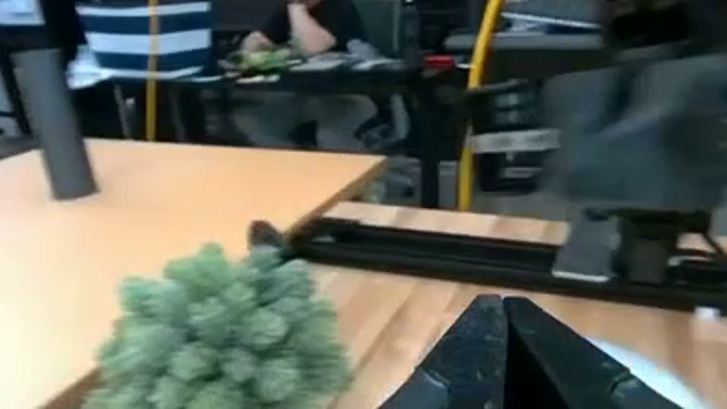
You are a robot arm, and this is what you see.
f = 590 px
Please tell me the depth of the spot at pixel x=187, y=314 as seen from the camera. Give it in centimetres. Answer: 31.9 centimetres
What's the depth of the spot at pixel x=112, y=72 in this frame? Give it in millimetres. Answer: 2214 millimetres
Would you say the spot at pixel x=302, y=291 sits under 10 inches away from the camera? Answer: no
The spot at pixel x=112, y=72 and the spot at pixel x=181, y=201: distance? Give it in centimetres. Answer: 152.8 centimetres
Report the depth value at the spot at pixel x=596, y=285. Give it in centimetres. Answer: 52.9 centimetres
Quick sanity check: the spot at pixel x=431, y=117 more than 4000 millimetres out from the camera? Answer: no
